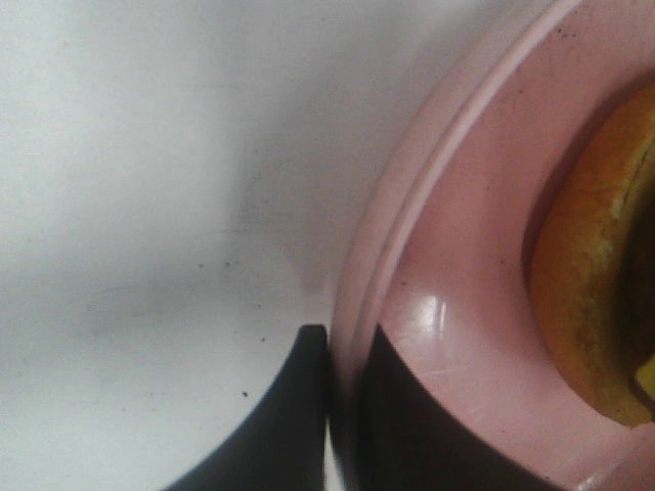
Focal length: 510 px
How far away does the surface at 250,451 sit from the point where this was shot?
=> 68 mm
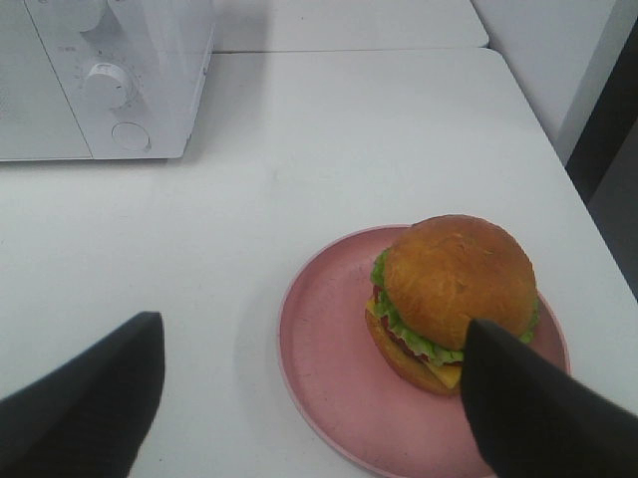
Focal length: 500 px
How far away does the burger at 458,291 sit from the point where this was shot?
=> 308 mm
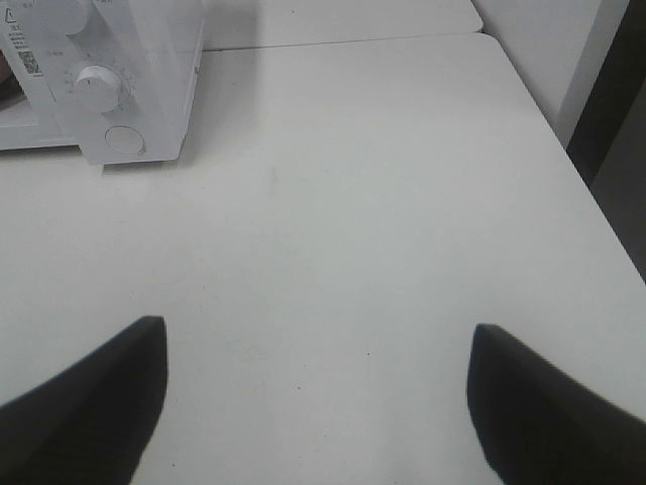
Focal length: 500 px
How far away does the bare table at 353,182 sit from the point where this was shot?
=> 507 mm
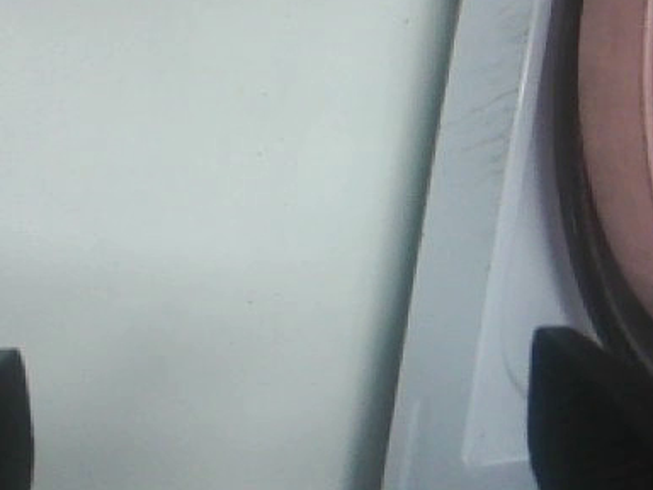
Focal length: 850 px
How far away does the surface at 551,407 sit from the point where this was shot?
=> 113 mm
